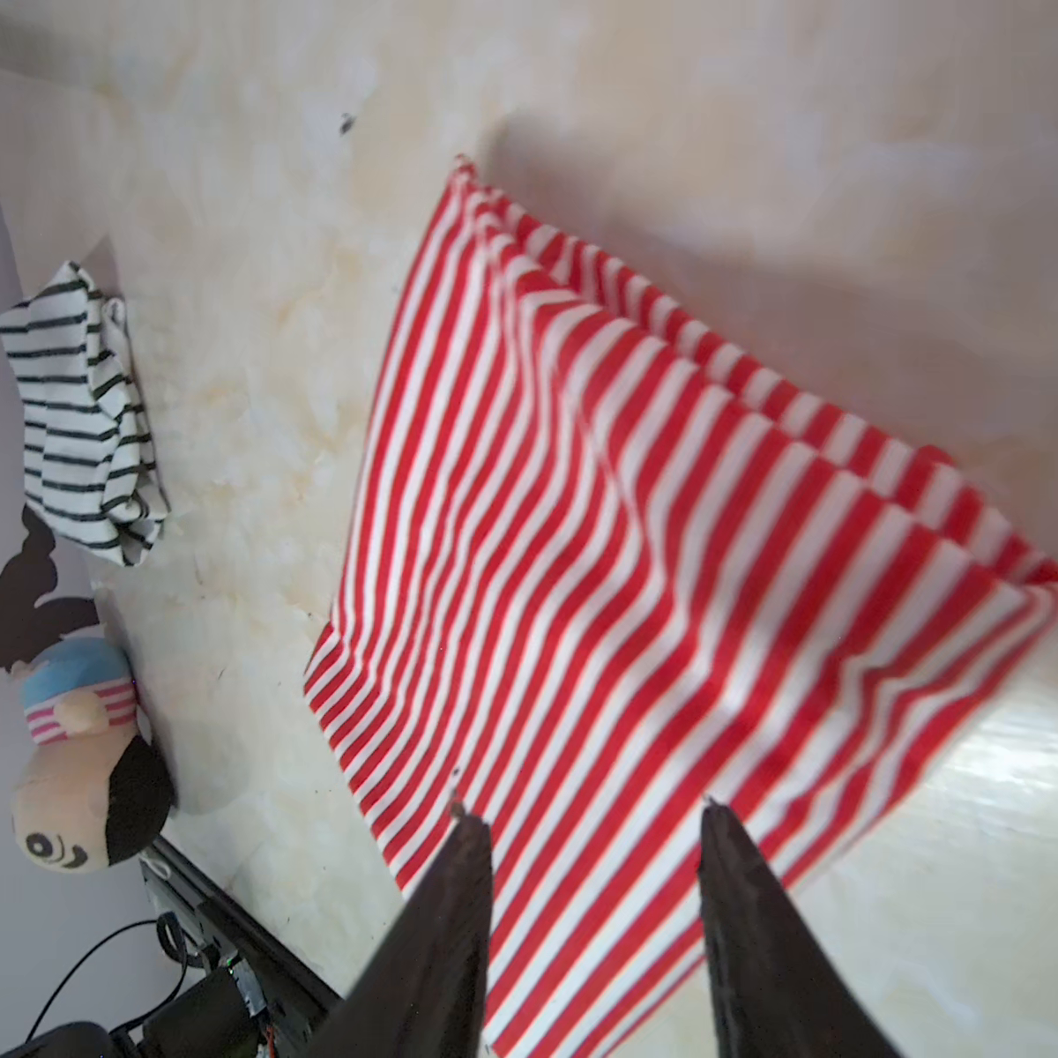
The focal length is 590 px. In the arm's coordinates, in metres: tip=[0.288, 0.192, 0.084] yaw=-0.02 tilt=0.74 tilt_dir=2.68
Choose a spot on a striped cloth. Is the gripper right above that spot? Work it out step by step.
Striped cloth: pixel (672, 597)
Going straight down, the gripper lands at: (720, 723)
Error right in the image ≈ -0.013 m
Error up in the image ≈ 0.024 m
Image right, in the arm's axes = (cos(yaw), sin(yaw)) = (cos(-0.02), sin(-0.02)) = (1.000, -0.020)
Image up, in the arm's axes = (-sin(yaw), cos(yaw)) = (0.020, 1.000)
Move = error right × image right + error up × image up = -0.013 × (1.000, -0.020) + 0.024 × (0.020, 1.000) = (-0.013, 0.024) m
New position = tip + move = (0.288, 0.192) + (-0.013, 0.024) = (0.275, 0.216) m
Distance to move = √((-0.013)² + 0.024²) = 0.027 m
Lined up (within 0.02 m)? 0.027 ≥ 0.02, so no
